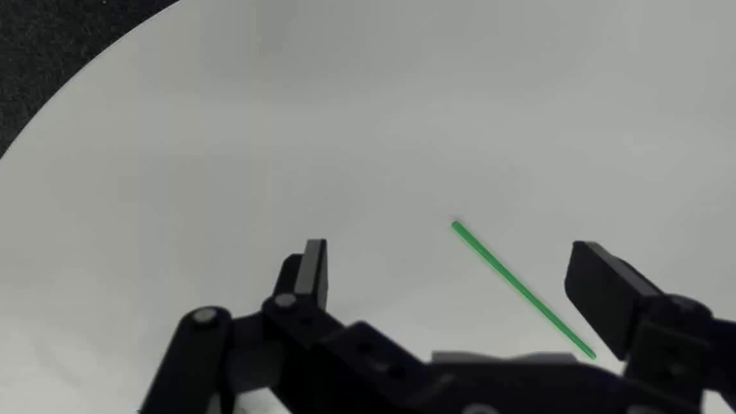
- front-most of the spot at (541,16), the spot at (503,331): spot at (541,16)
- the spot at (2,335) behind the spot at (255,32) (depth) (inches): 3.1
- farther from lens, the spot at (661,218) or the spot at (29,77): spot at (29,77)
